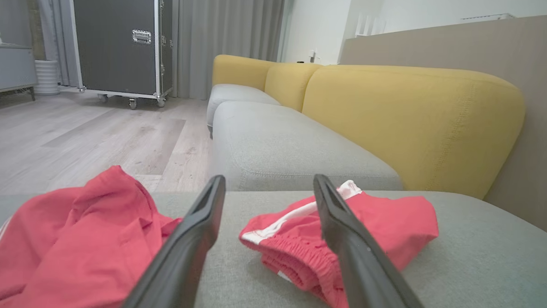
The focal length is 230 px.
**Question:** closest to cam between the spot at pixel (457, 101) and the spot at pixel (96, 26)?
**Answer:** The spot at pixel (457, 101).

**Question:** the camera and the spot at pixel (393, 48) more than 80 cm apart?
**Answer:** Yes.

**Question:** The spot at pixel (270, 176) further away than the spot at pixel (300, 44)?
**Answer:** No.

**Question:** What distance separates the spot at pixel (272, 168) from the camera?
**Answer:** 59.3 cm.

